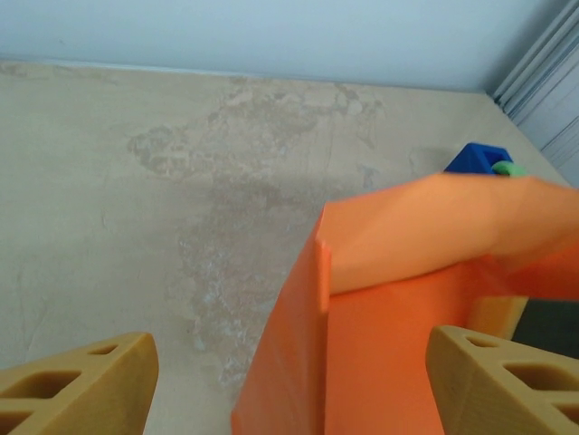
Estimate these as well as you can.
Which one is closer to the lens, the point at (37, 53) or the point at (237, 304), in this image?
point at (237, 304)

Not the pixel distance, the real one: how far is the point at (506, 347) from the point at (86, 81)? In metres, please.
0.494

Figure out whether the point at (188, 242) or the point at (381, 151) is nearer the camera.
point at (188, 242)

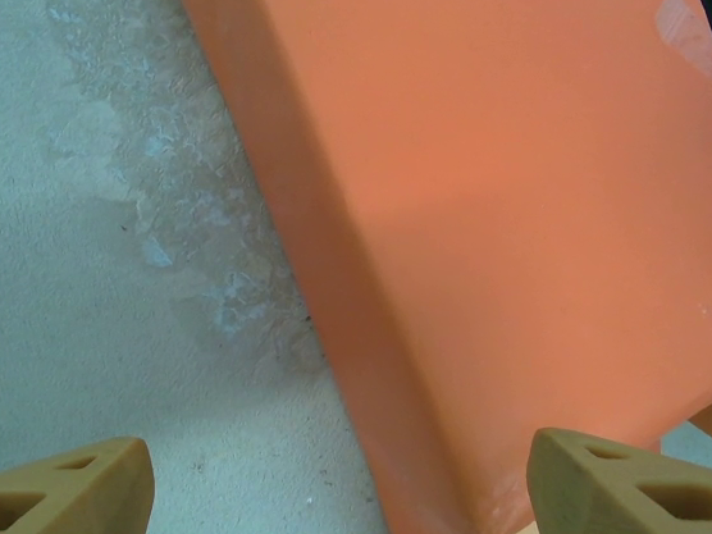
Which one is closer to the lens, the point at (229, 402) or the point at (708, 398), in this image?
point at (708, 398)

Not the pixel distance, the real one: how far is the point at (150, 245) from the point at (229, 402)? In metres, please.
0.059

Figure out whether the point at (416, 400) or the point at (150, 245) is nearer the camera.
point at (416, 400)

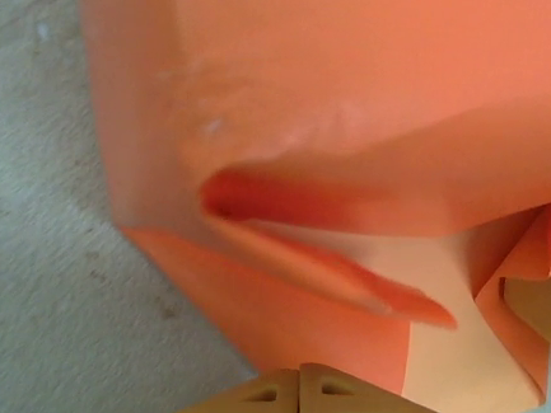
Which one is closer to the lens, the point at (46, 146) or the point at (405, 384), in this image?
point at (46, 146)

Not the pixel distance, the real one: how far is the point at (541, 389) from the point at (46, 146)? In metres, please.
0.139

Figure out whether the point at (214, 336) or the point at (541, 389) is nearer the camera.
point at (214, 336)

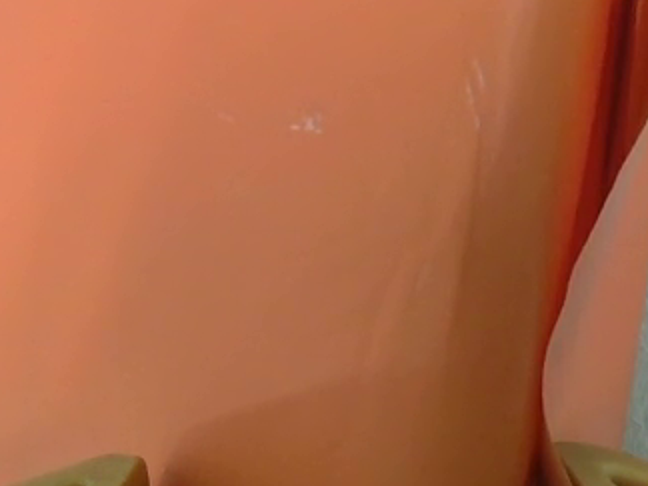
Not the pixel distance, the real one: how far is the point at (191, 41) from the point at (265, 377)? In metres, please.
0.042

